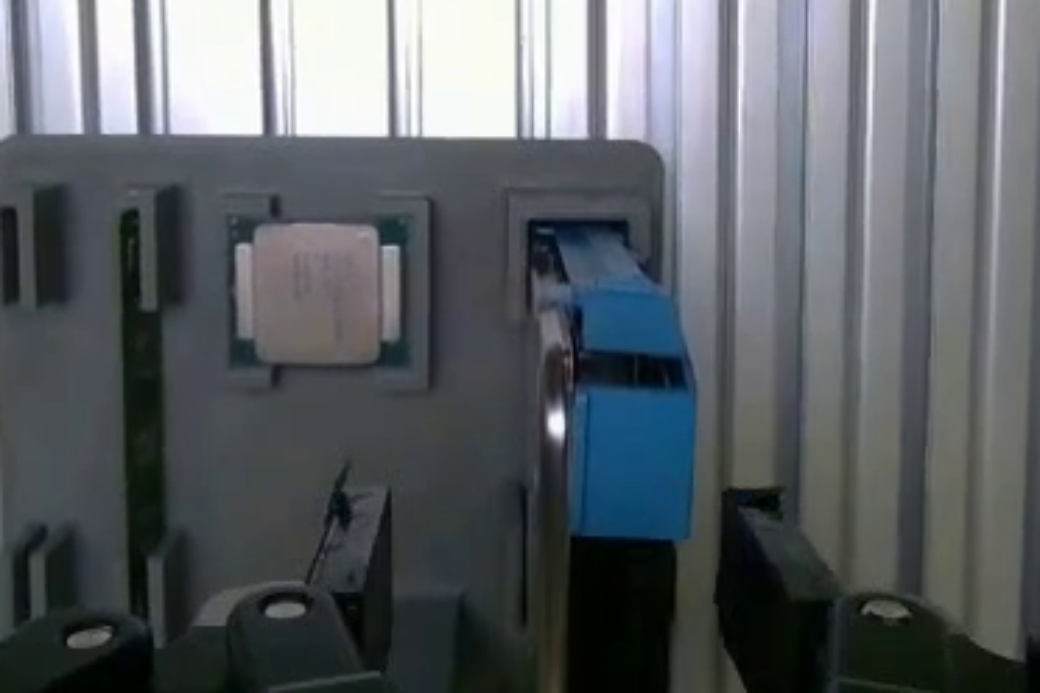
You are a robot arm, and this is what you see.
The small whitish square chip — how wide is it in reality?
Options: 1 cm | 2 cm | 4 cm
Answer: 4 cm
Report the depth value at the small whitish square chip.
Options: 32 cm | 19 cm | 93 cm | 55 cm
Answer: 32 cm
